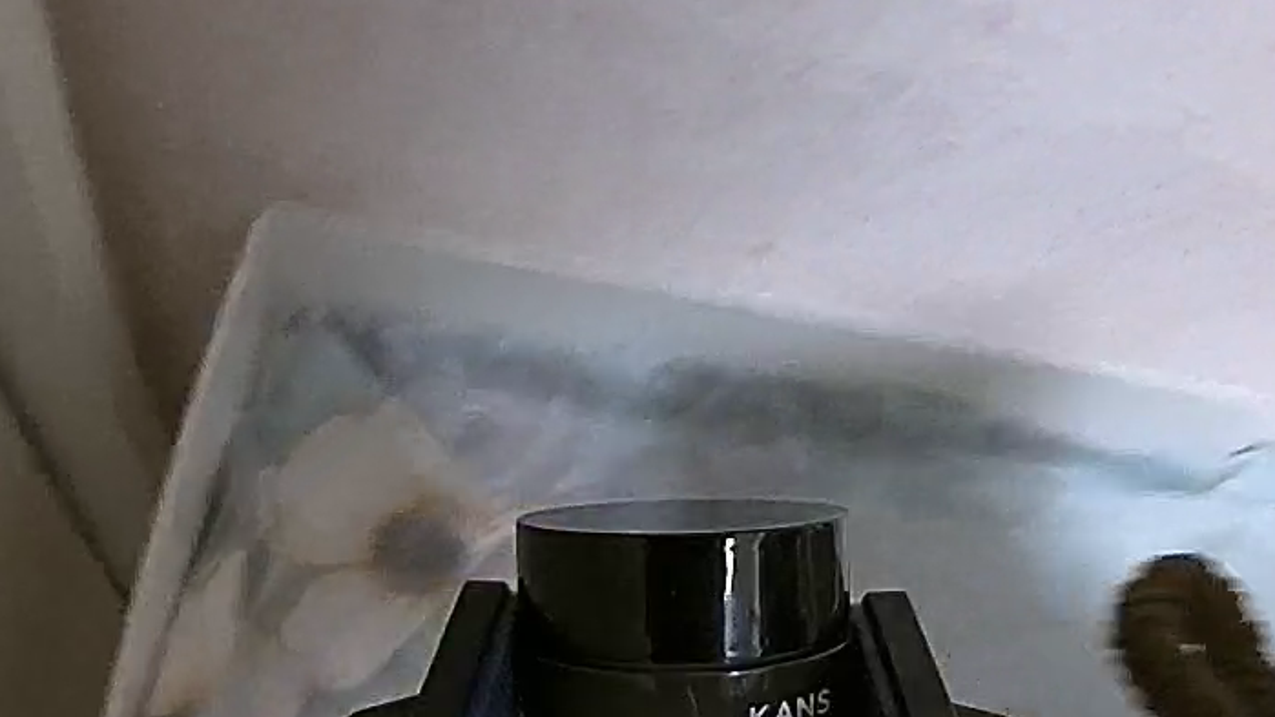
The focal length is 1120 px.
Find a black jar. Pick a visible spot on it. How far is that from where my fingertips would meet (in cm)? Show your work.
Where the fingertips would meet: pixel (682, 694), depth ≈ 13.1 cm
Black jar: pixel (683, 639), depth ≈ 10.9 cm
Forward = object depth - fingertip depth = 10.9 - 13.1 = -2.2 cm
Right of the fingertips ≈ 0.0 cm
Down from the fingertips ≈ -1.1 cm
Distance = √(forward² + right² + down²) = √((-2.2)² + 0.0² + (-1.1)²) = 2.5 cm
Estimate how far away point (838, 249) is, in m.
0.261
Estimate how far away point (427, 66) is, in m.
0.222
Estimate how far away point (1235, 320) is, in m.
0.278
